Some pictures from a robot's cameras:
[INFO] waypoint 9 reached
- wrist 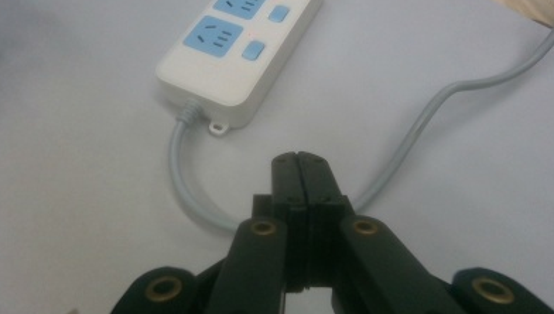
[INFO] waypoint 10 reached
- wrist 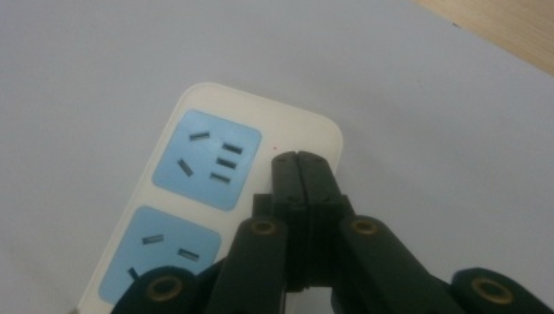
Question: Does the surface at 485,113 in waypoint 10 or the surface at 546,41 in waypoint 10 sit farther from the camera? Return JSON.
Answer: {"result": "surface at 546,41 in waypoint 10"}

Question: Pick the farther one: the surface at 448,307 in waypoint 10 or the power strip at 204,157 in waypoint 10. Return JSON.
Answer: {"result": "power strip at 204,157 in waypoint 10"}

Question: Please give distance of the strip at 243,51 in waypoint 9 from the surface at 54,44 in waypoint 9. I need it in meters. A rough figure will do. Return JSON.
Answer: {"result_m": 0.17}

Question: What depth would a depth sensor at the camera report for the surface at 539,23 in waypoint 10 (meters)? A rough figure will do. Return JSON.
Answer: {"result_m": 0.20}

